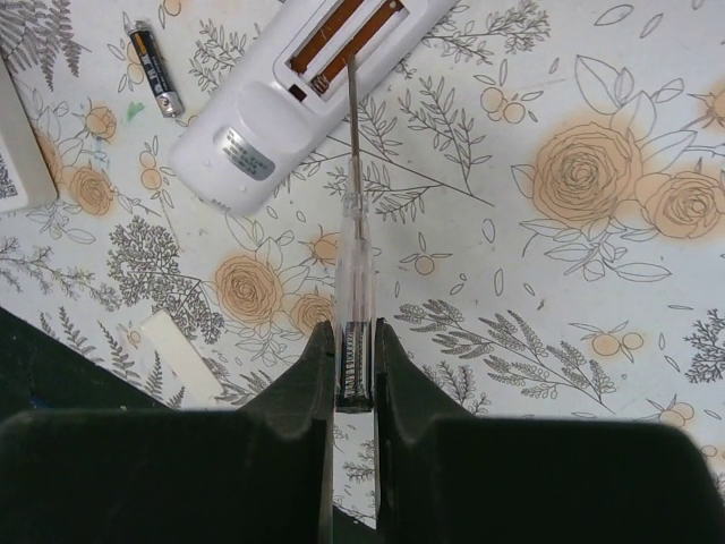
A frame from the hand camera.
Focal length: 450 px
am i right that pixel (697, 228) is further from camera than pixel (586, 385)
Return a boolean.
false
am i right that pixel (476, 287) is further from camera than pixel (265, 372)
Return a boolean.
false
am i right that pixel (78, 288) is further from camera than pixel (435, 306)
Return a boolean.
true
